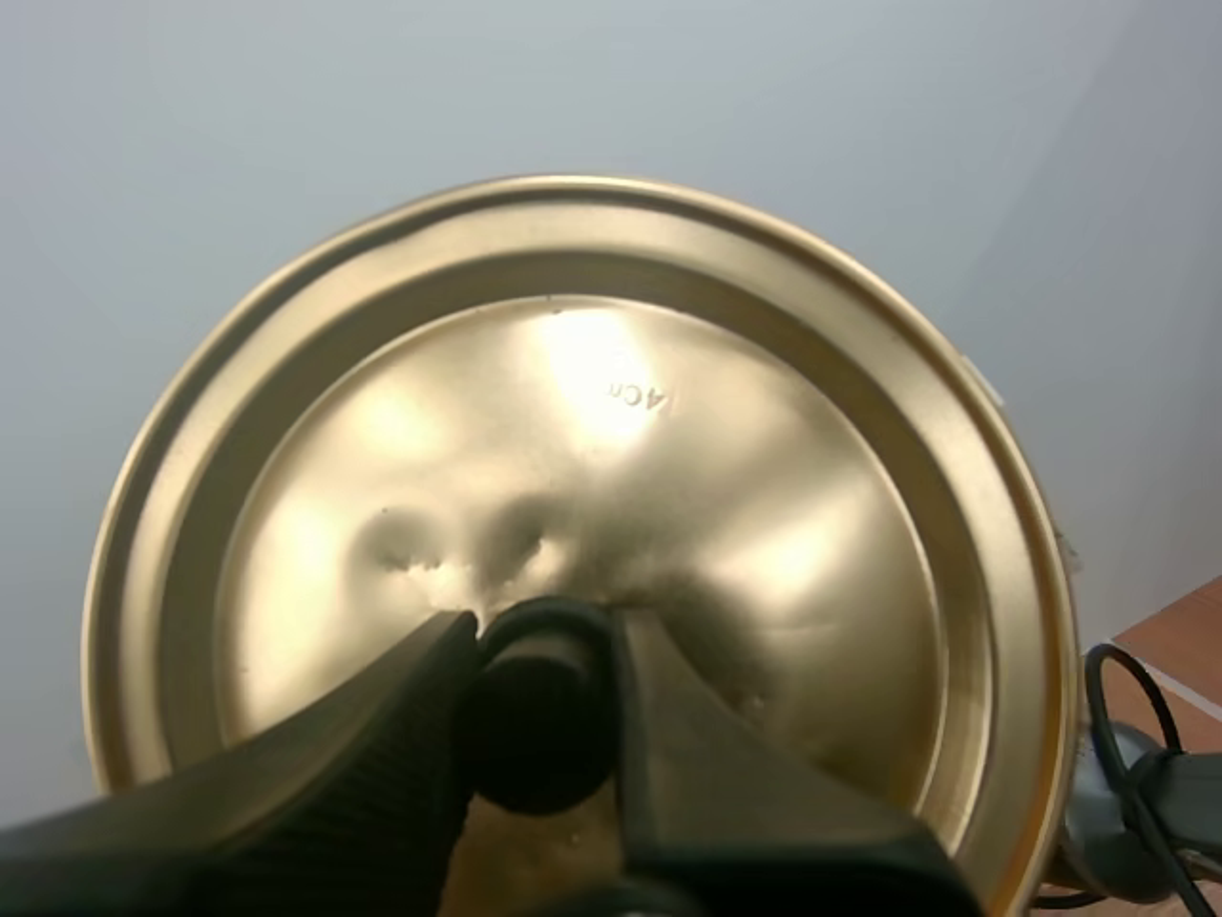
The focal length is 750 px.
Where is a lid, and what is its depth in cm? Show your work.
Location: (571, 419)
Edge pixels: (131, 450), (1064, 580)
Apparent span = √((1064 − 131)² + (580 − 450)²) = 942 px
Physical span ≈ 16.7 cm
Distance = focal length × physical span ÷ apparent span = 750 × 16.7 ÷ 942 = 13.3 cm
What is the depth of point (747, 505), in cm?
13.7
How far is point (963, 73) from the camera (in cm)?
46.7
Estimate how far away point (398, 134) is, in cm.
39.0
